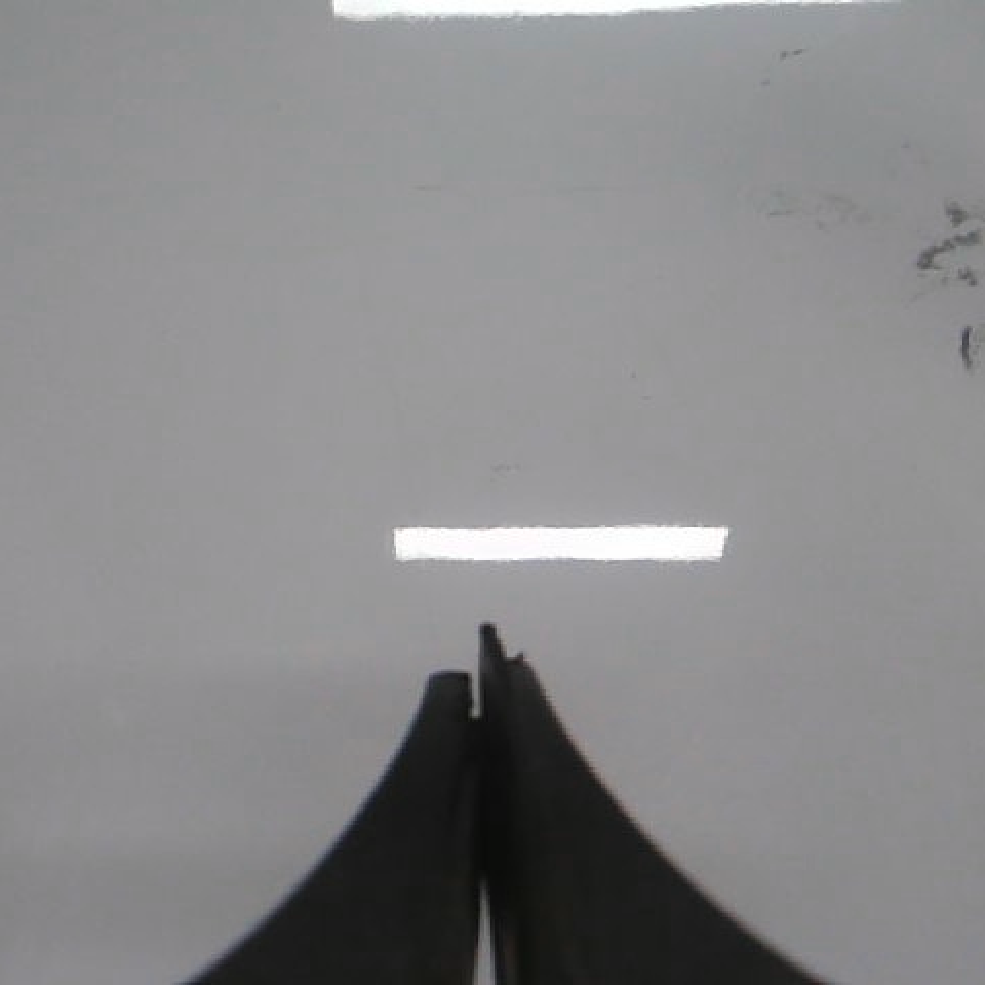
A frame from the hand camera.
What distance along the pointing axis separates the jaws from the board at column 128, row 308? Roughly is fine. Tell me briefly.
=> It's 25 centimetres.
Is the board at column 128, row 308 left or right of the gripper, and by how much? Roughly is fine. Tell me briefly.
=> It's 12 centimetres to the left.
